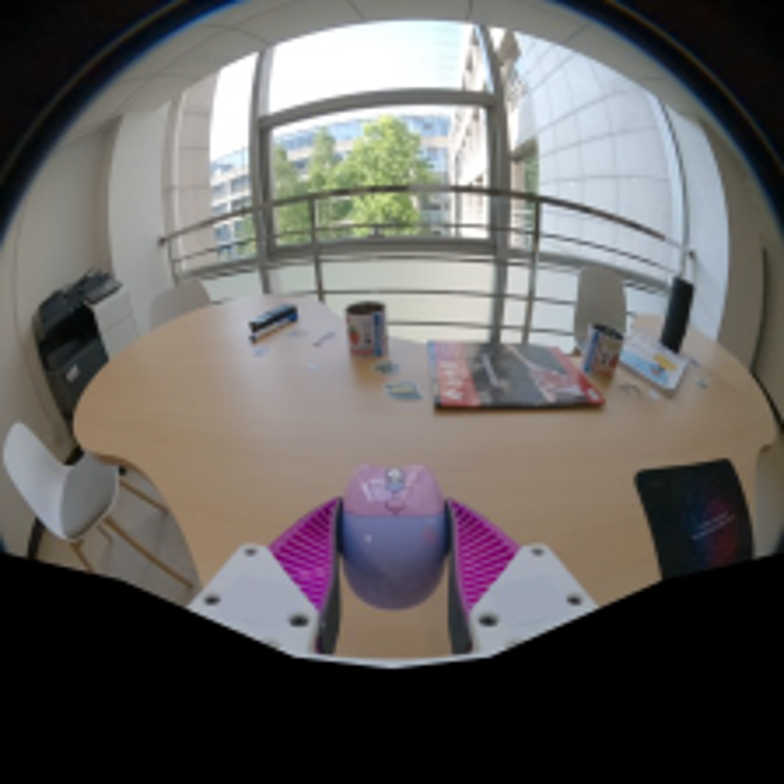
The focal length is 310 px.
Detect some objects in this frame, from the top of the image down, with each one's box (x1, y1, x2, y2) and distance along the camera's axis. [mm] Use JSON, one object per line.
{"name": "white chair", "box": [574, 266, 626, 350], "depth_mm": 1171}
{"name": "white chair", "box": [150, 280, 210, 329], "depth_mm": 1209}
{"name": "magazine", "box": [427, 340, 606, 410], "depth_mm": 475}
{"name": "small paper piece", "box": [385, 382, 424, 399], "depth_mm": 458}

